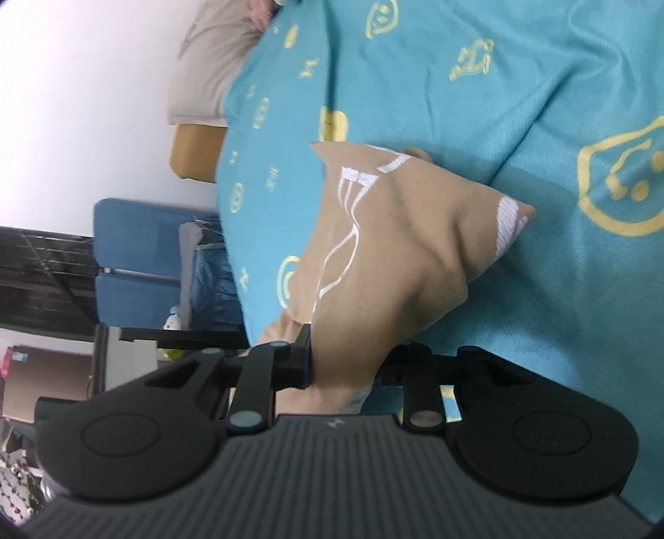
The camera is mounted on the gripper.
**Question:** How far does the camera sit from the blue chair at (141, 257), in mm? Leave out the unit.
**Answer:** 1258

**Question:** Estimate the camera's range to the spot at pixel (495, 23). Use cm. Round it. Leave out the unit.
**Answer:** 17

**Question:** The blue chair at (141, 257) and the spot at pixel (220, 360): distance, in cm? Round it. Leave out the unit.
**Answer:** 148

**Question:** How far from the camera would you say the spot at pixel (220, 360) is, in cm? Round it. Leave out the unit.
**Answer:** 8

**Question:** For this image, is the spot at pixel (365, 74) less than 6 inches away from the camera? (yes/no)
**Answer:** No.

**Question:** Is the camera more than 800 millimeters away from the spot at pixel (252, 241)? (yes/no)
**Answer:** No.

